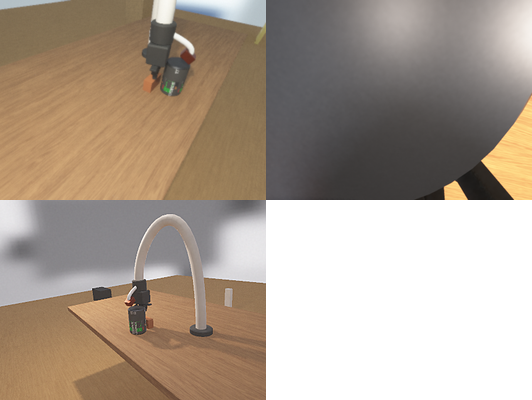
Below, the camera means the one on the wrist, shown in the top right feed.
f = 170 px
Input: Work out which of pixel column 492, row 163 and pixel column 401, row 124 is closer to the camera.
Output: pixel column 401, row 124
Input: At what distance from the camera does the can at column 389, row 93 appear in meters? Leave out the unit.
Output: 0.023
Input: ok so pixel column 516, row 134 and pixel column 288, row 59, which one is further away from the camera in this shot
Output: pixel column 516, row 134
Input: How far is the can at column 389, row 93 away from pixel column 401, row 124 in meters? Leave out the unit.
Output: 0.006
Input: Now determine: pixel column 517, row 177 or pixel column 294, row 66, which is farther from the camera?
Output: pixel column 517, row 177
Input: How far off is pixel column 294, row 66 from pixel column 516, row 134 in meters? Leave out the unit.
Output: 0.211
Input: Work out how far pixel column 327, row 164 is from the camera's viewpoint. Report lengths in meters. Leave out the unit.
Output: 0.031
